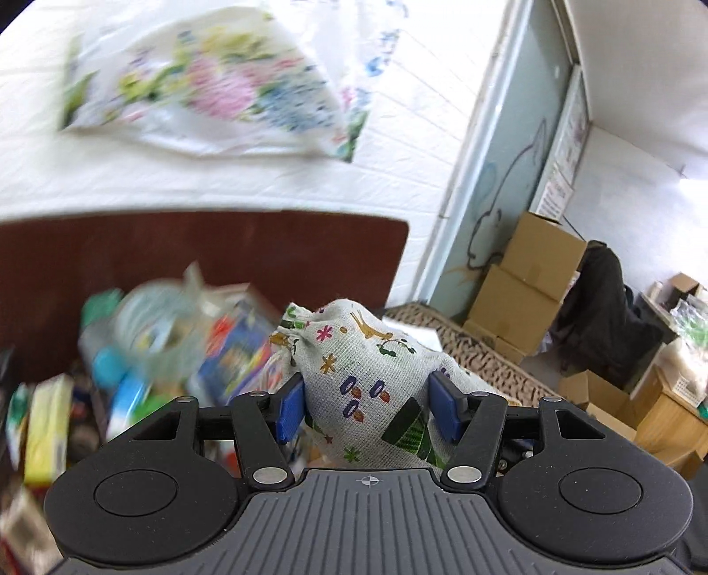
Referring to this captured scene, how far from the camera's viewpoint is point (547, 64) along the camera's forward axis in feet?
3.26

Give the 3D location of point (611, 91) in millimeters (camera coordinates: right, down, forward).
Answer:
(1503, -1273, 1287)

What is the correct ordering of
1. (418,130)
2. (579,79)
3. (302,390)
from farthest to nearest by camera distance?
(579,79), (418,130), (302,390)

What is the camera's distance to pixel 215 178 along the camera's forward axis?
41.0cm

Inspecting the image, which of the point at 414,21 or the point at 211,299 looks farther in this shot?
the point at 414,21

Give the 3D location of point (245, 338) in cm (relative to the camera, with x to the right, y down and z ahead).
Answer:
(-11.8, 3.8, 30.9)

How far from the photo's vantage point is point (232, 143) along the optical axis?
1.213 feet

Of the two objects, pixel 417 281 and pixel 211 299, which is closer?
pixel 211 299

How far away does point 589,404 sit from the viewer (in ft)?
3.61

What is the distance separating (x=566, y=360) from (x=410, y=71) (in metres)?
2.14

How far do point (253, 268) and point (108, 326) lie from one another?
0.907 feet

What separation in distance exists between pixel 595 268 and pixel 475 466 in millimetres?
2218

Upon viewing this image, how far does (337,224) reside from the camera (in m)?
0.59

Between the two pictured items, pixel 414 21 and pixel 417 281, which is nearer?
pixel 414 21

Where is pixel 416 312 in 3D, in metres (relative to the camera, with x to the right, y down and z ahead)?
(0.135, 0.033, 0.880)

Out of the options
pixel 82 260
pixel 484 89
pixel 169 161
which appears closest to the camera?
pixel 82 260

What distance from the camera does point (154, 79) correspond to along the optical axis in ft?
0.78

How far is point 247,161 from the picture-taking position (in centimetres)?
43.4

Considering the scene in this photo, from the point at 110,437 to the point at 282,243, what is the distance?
39.3 cm

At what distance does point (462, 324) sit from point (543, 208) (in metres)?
0.92

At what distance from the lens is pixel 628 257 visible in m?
2.04

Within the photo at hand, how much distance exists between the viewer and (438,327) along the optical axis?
0.83 metres

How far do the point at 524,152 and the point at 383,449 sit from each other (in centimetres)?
142.6
